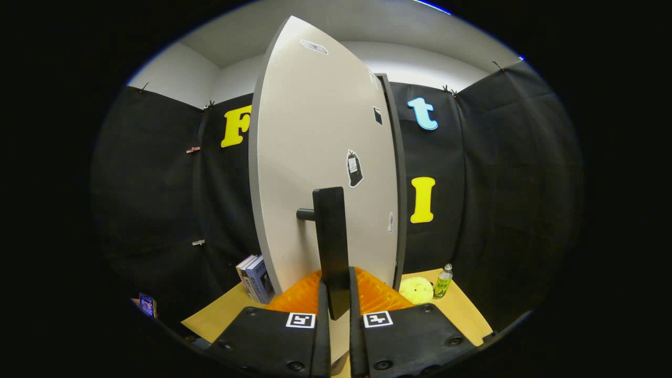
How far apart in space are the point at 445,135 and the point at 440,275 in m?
0.952

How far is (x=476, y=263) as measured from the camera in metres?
0.771

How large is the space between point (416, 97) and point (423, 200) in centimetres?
79.5

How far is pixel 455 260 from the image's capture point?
96.6cm

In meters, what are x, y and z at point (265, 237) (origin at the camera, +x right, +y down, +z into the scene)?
(-0.053, 0.034, 0.112)

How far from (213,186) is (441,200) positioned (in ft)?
4.589

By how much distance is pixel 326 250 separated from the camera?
11.4 centimetres

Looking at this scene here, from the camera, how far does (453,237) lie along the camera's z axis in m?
0.978

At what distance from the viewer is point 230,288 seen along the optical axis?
0.802m

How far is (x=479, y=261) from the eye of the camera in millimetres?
750

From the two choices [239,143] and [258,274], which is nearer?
[258,274]

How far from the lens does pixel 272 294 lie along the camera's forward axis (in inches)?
23.77

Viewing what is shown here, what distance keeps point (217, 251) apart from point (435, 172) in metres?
1.466

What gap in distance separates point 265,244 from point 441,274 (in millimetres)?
711

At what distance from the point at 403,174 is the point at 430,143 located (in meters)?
0.744

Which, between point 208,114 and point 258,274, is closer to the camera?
point 258,274

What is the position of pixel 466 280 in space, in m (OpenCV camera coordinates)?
(0.885, 0.679, 0.810)

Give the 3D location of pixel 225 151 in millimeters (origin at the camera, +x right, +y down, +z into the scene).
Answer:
(-684, -300, 832)

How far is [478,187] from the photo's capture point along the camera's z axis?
820mm

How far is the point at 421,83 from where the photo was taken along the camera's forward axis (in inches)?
35.30

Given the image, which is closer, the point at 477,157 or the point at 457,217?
the point at 477,157
